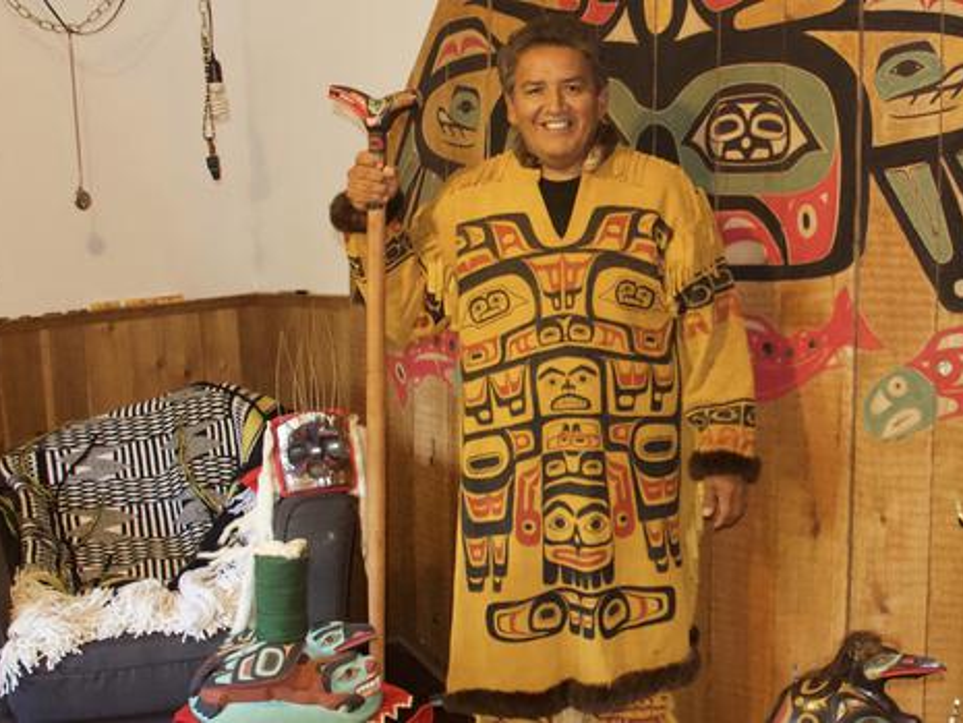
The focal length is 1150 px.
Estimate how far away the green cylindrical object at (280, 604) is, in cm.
149.2
